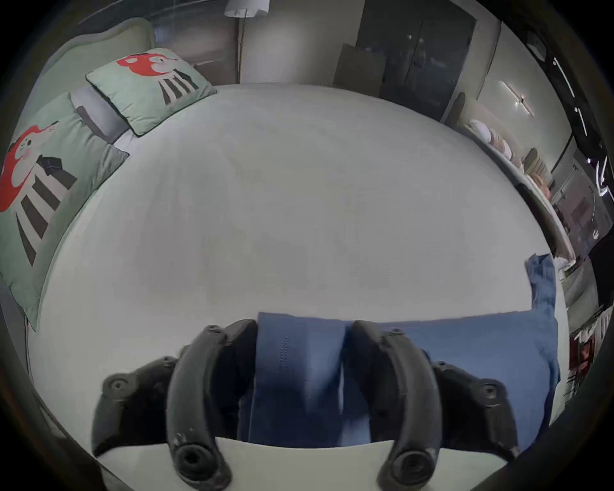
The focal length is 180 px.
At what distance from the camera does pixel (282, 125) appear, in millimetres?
about 300 mm
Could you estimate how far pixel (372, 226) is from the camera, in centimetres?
about 17.9 cm
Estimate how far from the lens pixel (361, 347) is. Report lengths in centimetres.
about 7.9 cm
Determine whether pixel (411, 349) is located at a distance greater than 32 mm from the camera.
yes
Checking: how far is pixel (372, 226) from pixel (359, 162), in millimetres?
about 124 mm
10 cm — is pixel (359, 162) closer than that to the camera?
no
